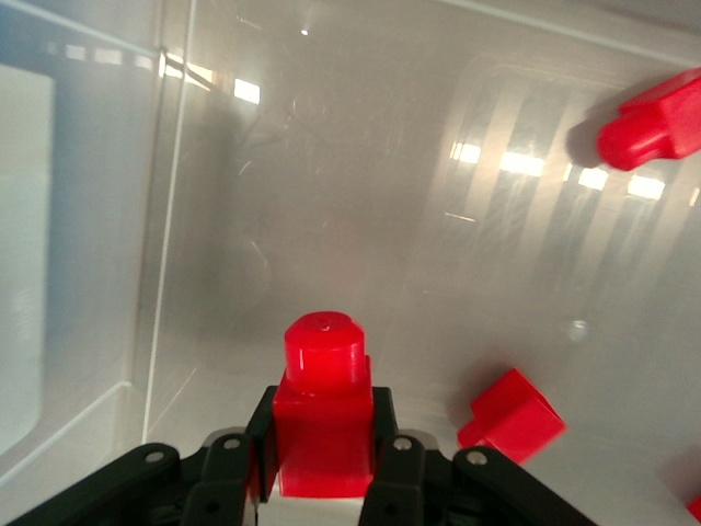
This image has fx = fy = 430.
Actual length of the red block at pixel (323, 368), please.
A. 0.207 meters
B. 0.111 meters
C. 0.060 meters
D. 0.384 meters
C. 0.060 meters
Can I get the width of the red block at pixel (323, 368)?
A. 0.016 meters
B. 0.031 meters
B. 0.031 meters
